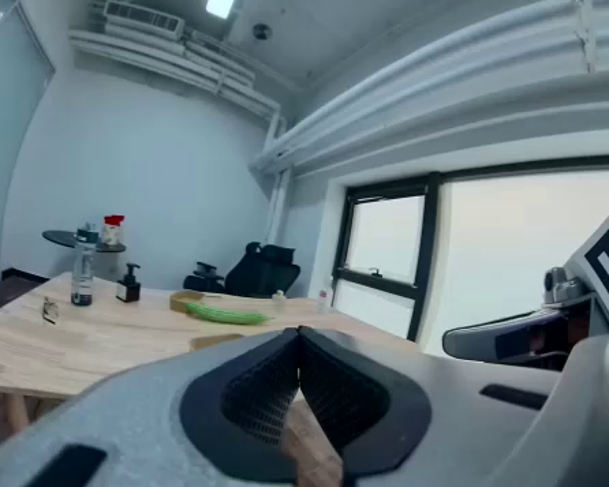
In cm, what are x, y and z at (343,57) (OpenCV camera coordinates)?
(49.0, -211.1, 183.1)

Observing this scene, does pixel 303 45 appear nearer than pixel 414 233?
No

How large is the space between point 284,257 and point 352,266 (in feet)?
2.21

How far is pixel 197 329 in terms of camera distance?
0.58 m

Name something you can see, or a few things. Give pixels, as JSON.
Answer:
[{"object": "container", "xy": [216, 340]}]

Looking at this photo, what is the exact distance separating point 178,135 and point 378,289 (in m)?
2.67

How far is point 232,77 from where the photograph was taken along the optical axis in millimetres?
1840

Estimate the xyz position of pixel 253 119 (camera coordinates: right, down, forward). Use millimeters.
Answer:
(-692, -1720, 2500)

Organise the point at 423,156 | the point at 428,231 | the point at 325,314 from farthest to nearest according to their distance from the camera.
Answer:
1. the point at 428,231
2. the point at 423,156
3. the point at 325,314

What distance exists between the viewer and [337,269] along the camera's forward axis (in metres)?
2.02

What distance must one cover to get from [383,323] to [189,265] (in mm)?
2085

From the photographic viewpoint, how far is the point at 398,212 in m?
1.67

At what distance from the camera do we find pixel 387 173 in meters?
1.59

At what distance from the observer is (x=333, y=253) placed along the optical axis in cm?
201.9

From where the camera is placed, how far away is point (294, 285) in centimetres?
210.6

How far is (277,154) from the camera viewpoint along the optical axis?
7.443 ft

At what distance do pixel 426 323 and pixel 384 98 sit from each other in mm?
1510

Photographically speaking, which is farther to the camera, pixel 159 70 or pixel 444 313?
pixel 159 70
